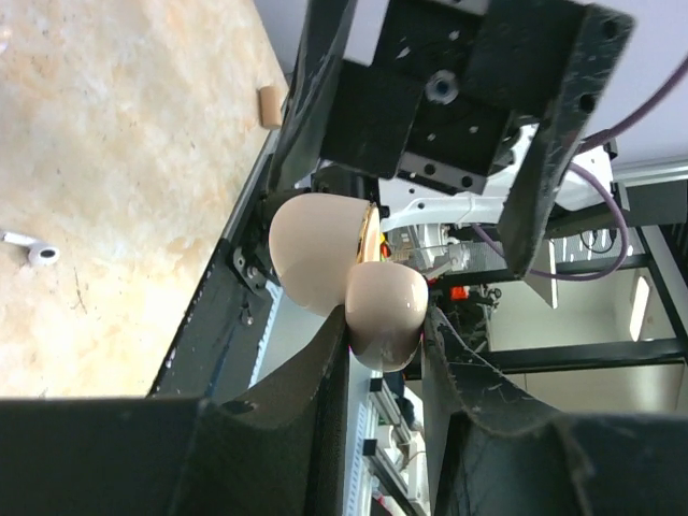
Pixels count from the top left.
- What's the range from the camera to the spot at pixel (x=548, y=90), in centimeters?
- The spot at pixel (x=548, y=90) sits about 21 centimeters away.
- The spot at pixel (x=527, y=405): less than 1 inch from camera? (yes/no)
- no
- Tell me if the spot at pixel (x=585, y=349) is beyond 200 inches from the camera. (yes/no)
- no
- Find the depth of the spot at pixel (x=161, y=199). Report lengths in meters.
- Around 0.42 meters.
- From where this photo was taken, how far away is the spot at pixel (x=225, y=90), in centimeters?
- 54 centimeters or so.
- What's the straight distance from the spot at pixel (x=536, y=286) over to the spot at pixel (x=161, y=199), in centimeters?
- They're about 101 centimeters apart.
